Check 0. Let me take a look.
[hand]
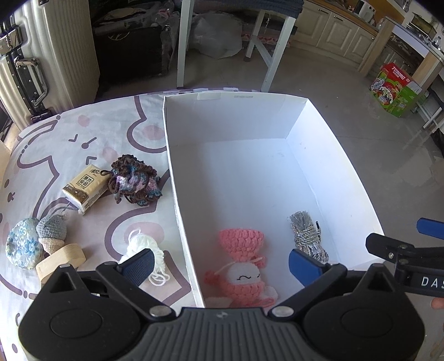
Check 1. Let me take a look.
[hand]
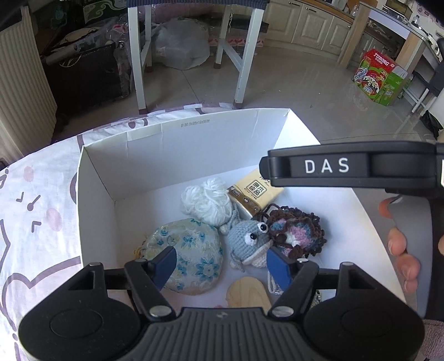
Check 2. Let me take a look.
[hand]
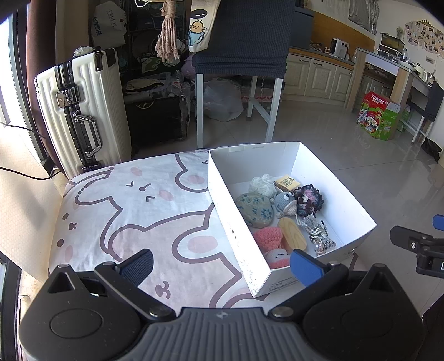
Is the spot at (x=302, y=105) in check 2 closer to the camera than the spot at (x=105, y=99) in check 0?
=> No.
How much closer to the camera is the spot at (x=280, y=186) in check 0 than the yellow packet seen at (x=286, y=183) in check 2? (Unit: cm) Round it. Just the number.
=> 16
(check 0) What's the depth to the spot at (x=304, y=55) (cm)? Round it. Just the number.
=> 111
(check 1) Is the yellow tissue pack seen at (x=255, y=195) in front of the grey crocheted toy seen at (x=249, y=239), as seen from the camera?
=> No.
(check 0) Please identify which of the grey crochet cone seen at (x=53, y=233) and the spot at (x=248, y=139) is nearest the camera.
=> grey crochet cone seen at (x=53, y=233)
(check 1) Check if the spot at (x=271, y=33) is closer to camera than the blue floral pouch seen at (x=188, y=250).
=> No.
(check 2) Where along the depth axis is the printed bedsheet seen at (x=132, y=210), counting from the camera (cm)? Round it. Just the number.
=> 46
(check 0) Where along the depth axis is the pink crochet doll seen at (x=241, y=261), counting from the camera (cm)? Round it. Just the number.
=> 26
